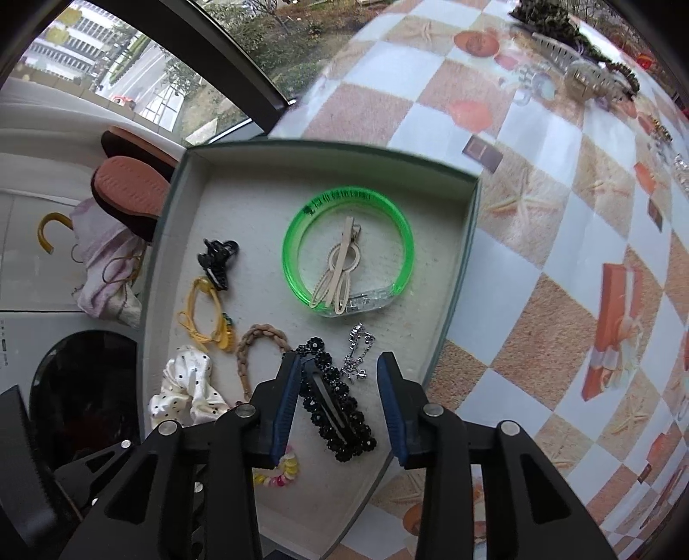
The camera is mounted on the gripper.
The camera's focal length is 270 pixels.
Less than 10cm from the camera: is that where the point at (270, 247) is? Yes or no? No.
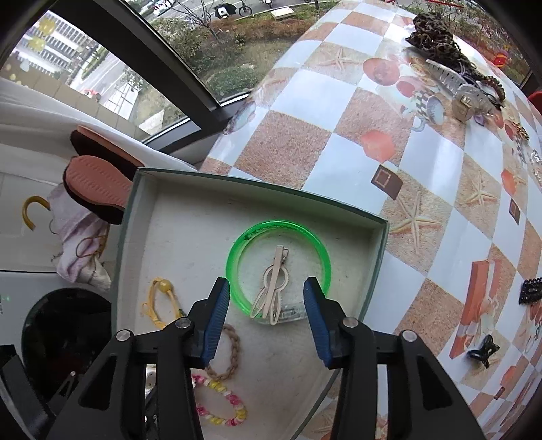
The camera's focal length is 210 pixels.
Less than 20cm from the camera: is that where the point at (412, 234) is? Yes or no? Yes.
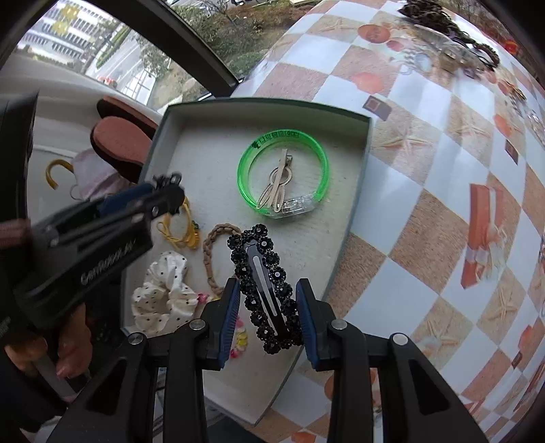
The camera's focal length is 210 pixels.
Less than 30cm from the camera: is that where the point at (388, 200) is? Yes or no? Yes.
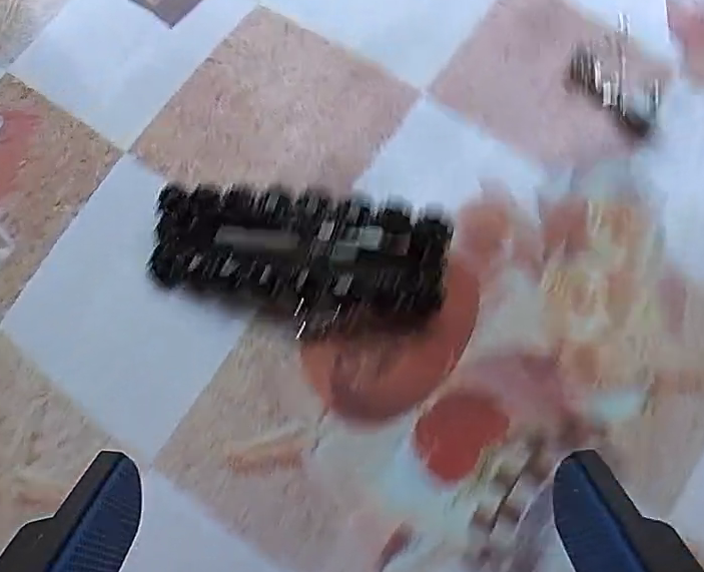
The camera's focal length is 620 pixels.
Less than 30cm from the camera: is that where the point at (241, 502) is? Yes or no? Yes.
